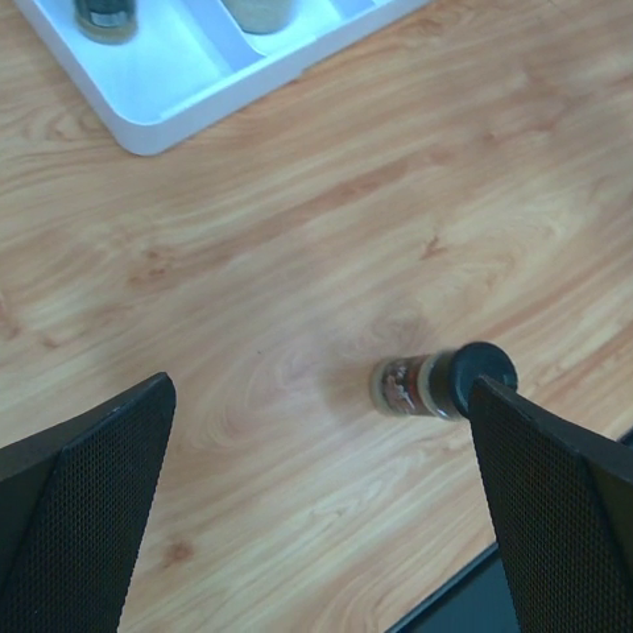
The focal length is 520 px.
Q1. Is the white divided plastic tray at 190,69 leftwards compared to the claw? Yes or no?
A1. Yes.

Q2. Fingertips to the black-lidded jar at 430,385: how far?
A2. The straight-line distance between the gripper tips and the black-lidded jar at 430,385 is 13.6 cm.

Q3. After going 50 cm forward, am I still short of the white divided plastic tray at 190,69? Yes or no?
A3. No.

